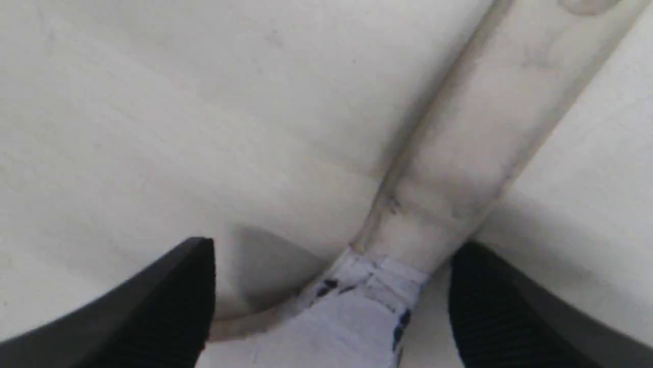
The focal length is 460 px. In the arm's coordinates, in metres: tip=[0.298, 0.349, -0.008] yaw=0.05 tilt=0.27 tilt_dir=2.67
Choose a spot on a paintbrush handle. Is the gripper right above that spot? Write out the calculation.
Paintbrush handle: pixel (459, 148)
Where the gripper would land: (335, 271)
Offset right in the image ≈ 0.029 m
Offset up in the image ≈ 0.036 m
Image right, in the arm's axes = (cos(yaw), sin(yaw)) = (cos(0.05), sin(0.05)) = (0.999, 0.050)
Image up, in the arm's axes = (-sin(yaw), cos(yaw)) = (-0.050, 0.999)
Move = offset right * image right + offset up * image up = 0.029 * (0.999, 0.050) + 0.036 * (-0.050, 0.999) = (0.027, 0.037) m
Goal = tip + move = (0.298, 0.349) + (0.027, 0.037) = (0.325, 0.386) m
Length of the move = sqrt(0.027^2 + 0.037^2) = 0.046 m
Lined up (within 0.02 m)? 0.046 >= 0.02, so no
